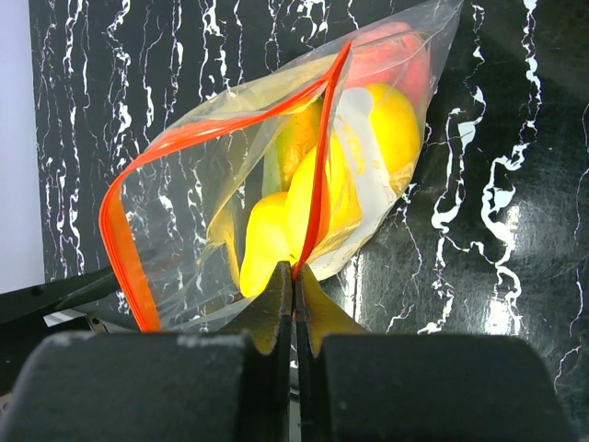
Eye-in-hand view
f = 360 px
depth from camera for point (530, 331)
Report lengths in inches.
roughly 11 in
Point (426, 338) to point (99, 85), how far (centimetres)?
roughly 61 cm
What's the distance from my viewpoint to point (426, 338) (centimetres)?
roughly 3 cm
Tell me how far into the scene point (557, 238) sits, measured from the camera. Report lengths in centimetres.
roughly 28 cm
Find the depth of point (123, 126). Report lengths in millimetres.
roughly 506 mm
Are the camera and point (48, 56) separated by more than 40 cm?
yes
